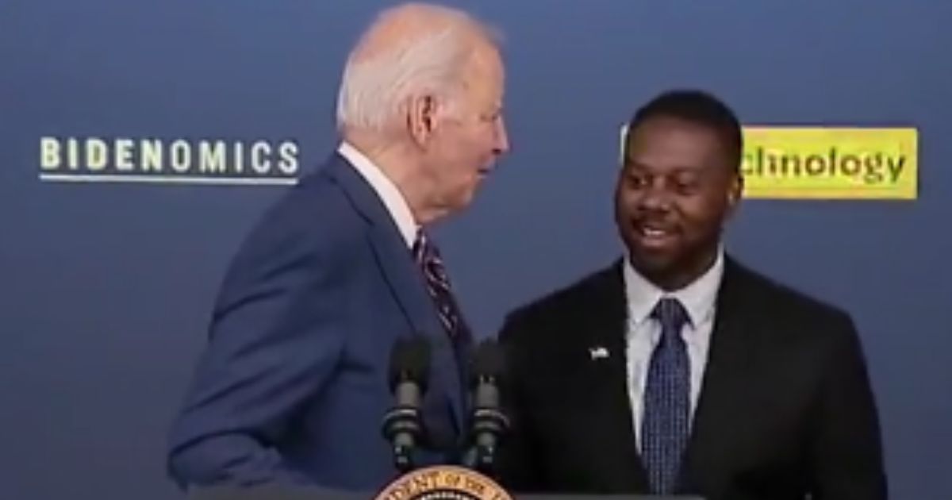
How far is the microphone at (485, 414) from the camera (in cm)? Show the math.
Edge pixels: (494, 338), (483, 472)
Real size across the line of sight ≈ 14.0 cm
Apparent size = √((494 - 483)² + (472 - 338)²) = 134 px
Focal length ≈ 5780 px
Depth = focal length × real size / apparent size = 5780 × 14.0 / 134 = 603.9 cm
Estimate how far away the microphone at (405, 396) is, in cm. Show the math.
Edge pixels: (416, 335), (401, 472)
Real size across the line of sight ≈ 14.3 cm
Apparent size = √((416 - 401)² + (472 - 335)²) = 138 px
Depth = focal length × real size / apparent size = 5780 × 14.3 / 138 = 598.9 cm
